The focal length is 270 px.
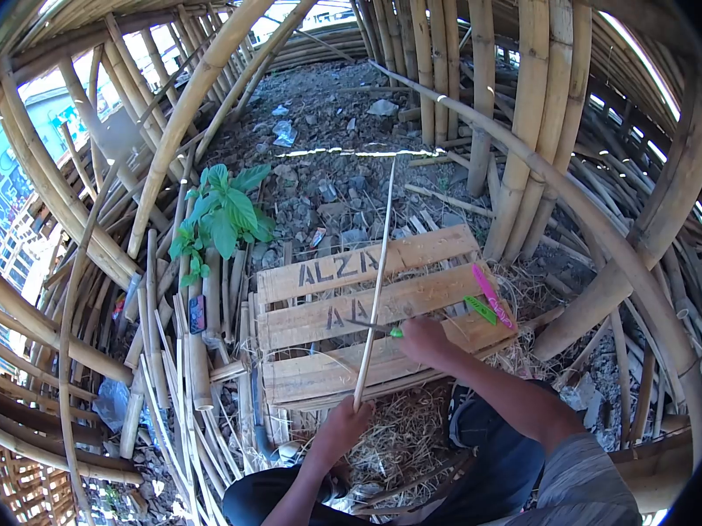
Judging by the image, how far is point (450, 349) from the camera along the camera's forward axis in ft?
1.361

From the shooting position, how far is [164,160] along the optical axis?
2.123 ft

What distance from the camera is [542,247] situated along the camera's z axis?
1.138 metres

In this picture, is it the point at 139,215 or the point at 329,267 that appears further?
the point at 139,215

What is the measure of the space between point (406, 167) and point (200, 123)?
2.056 m

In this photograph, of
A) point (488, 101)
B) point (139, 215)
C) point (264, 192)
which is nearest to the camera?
point (139, 215)

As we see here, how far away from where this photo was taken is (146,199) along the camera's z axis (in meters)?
0.754

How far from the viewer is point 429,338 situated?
0.439m

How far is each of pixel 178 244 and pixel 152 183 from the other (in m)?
0.436

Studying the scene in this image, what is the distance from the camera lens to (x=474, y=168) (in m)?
1.230

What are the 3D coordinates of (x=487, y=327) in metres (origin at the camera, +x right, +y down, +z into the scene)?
(0.316, 0.149, 0.554)

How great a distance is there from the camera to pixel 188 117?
0.559 metres

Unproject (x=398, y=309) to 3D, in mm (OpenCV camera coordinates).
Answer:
(108, 106, 603)

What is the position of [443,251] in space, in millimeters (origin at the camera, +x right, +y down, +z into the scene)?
(245, -31, 686)

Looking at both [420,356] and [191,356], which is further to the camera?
[191,356]

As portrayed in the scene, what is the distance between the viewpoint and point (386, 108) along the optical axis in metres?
1.898

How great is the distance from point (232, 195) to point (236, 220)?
0.112 metres

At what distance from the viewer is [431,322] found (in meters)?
0.475

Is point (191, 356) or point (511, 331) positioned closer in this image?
point (511, 331)

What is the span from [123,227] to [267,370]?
1.476 meters

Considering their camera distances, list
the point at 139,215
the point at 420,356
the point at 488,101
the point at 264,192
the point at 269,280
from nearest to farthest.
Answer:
the point at 420,356 < the point at 269,280 < the point at 139,215 < the point at 488,101 < the point at 264,192

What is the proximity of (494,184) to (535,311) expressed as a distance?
2.211 feet

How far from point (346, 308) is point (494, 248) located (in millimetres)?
714
